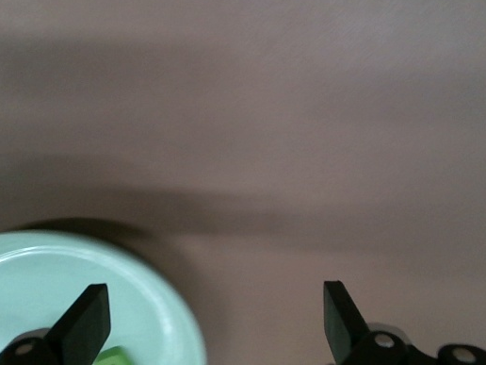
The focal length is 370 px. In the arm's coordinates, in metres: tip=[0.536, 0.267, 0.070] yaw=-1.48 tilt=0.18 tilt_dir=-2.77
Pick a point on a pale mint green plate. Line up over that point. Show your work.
Pale mint green plate: pixel (6, 285)
Where the gripper would land: (217, 213)
Offset right in the picture ≈ -0.137 m
Offset up in the picture ≈ -0.040 m
Picture right, in the arm's axes = (cos(yaw), sin(yaw)) = (cos(-1.48), sin(-1.48)) = (0.091, -0.996)
Picture up, in the arm's axes = (-sin(yaw), cos(yaw)) = (0.996, 0.091)
Move = offset right × picture right + offset up × picture up = -0.137 × (0.091, -0.996) + (-0.040) × (0.996, 0.091) = (-0.052, 0.133) m
Target = tip + move = (0.536, 0.267) + (-0.052, 0.133) = (0.484, 0.400) m
Length of the move = √((-0.052)² + 0.133²) = 0.143 m
Lined up to begin with (within 0.02 m)? 0.143 ≥ 0.02, so no
